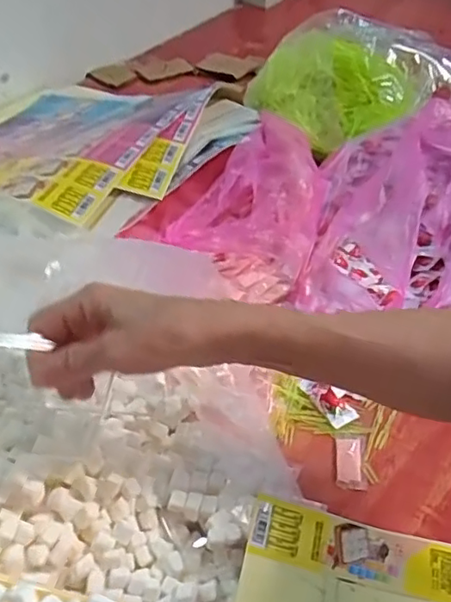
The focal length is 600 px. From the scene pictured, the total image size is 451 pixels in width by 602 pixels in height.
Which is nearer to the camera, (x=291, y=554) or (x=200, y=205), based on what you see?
(x=291, y=554)

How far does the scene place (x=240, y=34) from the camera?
1.31m

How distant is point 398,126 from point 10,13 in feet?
2.08

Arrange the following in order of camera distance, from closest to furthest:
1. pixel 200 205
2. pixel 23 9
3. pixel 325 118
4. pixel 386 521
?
pixel 386 521
pixel 200 205
pixel 325 118
pixel 23 9

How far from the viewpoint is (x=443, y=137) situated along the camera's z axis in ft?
2.28

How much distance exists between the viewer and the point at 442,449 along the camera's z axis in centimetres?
49.1

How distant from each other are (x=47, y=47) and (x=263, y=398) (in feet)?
2.58

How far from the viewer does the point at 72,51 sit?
1.09 m

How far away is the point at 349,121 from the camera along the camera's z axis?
2.670 feet

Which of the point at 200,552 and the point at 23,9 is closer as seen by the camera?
the point at 200,552

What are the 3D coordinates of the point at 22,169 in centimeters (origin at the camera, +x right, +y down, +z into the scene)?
(-21.9, -14.1, 69.0)

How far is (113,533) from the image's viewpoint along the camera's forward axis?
0.41 metres

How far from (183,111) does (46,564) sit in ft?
1.73

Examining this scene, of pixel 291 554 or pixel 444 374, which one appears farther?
pixel 291 554

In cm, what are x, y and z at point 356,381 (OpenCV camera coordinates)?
(8.3, 5.1, 37.1)

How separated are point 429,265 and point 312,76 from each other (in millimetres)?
333

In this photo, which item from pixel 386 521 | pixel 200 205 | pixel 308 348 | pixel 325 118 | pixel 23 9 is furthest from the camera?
pixel 23 9

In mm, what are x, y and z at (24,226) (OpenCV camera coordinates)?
(-198, -72, 625)

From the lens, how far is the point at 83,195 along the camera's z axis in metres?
0.65

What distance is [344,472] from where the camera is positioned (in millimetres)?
480

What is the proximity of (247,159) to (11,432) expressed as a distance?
38.0 cm

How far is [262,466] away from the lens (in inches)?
17.93

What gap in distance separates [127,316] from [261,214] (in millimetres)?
293
